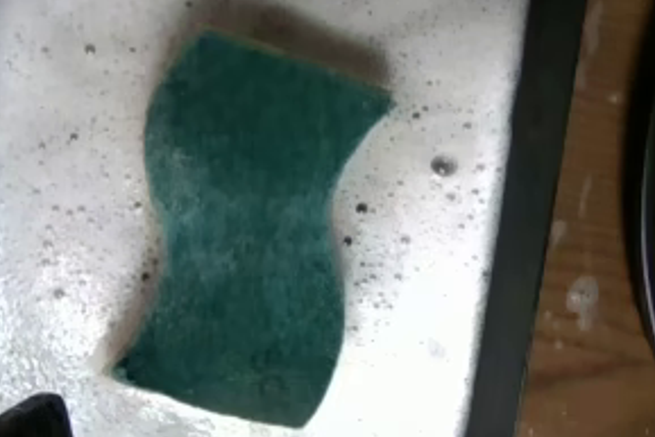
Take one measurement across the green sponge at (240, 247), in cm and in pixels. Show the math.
Physical size ≈ 11.2 cm
Edge pixels: (207, 408), (280, 56)
Size in pixels = √((280 - 207)² + (408 - 56)²) = 359 px
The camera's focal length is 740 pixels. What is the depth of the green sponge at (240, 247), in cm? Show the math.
Distance = focal length · physical size / size in pixels = 740 · 11.2 / 359 = 23.1 cm
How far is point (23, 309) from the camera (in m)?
0.24
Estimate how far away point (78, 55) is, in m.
0.23
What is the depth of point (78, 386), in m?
0.25
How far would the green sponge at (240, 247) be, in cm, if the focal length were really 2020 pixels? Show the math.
Distance = focal length · physical size / size in pixels = 2020 · 11.2 / 359 = 63.0 cm
